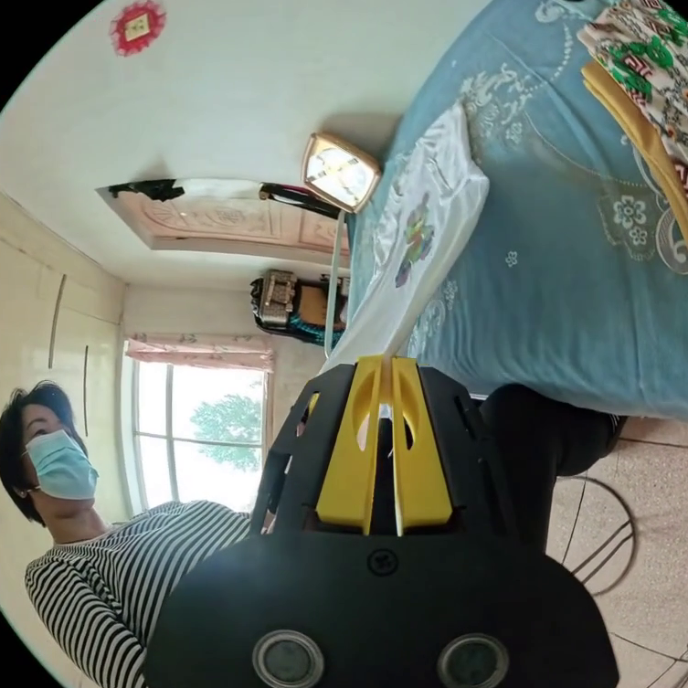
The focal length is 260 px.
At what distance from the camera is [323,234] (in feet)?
9.033

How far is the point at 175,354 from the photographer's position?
4.074 metres

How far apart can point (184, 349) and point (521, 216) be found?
15.859 feet

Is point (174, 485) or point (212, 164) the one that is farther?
point (174, 485)

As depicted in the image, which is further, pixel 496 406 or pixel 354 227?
pixel 354 227

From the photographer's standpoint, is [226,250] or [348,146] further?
[226,250]

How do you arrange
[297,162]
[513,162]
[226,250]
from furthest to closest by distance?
[226,250] → [297,162] → [513,162]

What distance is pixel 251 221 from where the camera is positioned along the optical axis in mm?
2533

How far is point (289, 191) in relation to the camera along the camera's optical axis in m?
1.885

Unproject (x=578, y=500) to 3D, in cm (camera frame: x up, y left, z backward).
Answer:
(-65.5, -97.8, -64.4)

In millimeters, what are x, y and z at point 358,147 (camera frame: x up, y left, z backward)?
(1201, -44, -1324)

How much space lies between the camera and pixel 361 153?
4.138ft

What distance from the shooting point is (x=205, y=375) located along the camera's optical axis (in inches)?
171.65

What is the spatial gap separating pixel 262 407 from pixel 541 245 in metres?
4.632

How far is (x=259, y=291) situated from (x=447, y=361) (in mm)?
3338

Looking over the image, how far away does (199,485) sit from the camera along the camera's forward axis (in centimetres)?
417.7

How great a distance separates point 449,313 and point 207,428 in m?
4.965

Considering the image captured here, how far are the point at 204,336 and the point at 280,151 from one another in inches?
138.17

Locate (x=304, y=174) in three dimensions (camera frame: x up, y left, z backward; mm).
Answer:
(1171, 306, -1579)

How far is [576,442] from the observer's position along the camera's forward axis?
0.355 m

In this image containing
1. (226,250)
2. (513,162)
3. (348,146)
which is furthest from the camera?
(226,250)

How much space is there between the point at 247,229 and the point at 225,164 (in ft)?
3.919

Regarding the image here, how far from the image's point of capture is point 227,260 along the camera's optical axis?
3.260 metres
